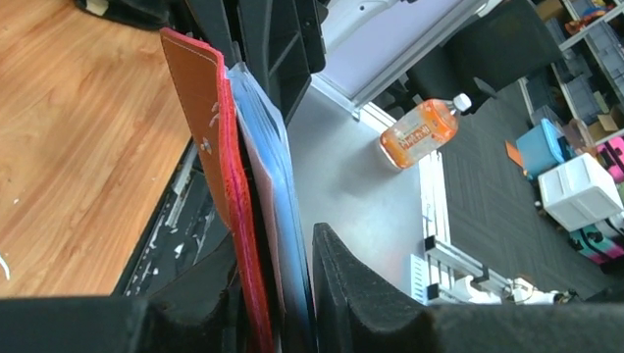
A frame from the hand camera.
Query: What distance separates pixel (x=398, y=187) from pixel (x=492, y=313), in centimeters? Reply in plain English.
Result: The direct distance between pixel (x=398, y=187) and pixel (x=492, y=313) works out to 90.7 cm.
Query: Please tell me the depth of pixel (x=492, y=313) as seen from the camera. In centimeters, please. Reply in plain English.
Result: The depth of pixel (x=492, y=313) is 3.5 cm.
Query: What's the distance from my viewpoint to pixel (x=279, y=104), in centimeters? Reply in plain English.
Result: Along the camera's viewing axis, pixel (x=279, y=104) is 18.8 cm out.
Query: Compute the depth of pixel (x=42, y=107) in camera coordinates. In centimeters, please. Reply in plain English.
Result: In this image, the depth of pixel (x=42, y=107) is roughly 51.2 cm.
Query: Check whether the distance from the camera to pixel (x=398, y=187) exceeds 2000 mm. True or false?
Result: false
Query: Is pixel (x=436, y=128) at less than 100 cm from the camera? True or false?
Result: true
